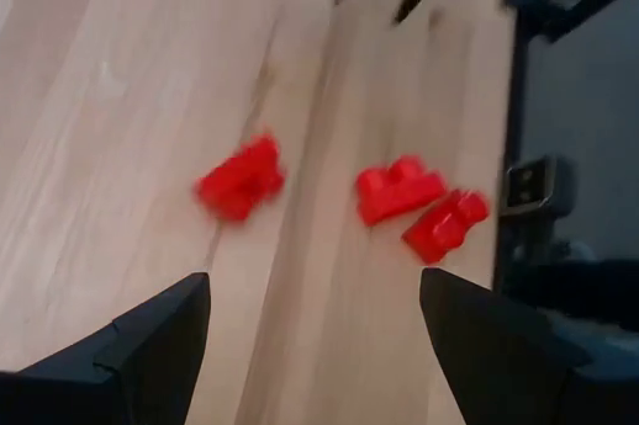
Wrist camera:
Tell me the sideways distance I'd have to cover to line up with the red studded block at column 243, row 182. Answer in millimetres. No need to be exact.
31 millimetres left.

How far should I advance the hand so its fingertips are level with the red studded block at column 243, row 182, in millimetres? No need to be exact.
173 millimetres.

